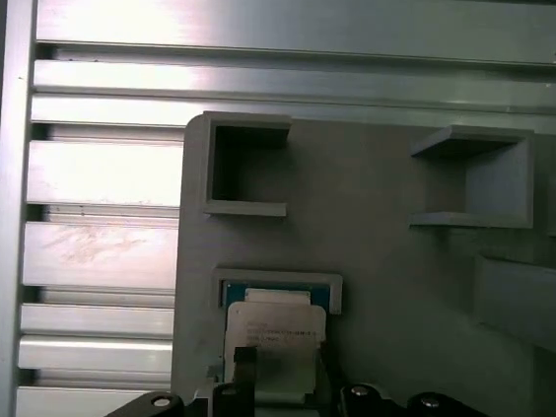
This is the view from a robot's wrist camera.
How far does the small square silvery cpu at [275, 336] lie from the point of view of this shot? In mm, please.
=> 164 millimetres
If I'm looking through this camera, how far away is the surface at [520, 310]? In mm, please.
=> 160 millimetres
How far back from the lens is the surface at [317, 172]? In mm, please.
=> 186 millimetres
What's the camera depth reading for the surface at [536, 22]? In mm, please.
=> 201 millimetres
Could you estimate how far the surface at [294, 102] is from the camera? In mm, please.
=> 194 millimetres
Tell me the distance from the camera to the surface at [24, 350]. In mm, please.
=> 183 millimetres
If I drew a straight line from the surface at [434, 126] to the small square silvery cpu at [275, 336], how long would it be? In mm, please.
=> 127 millimetres
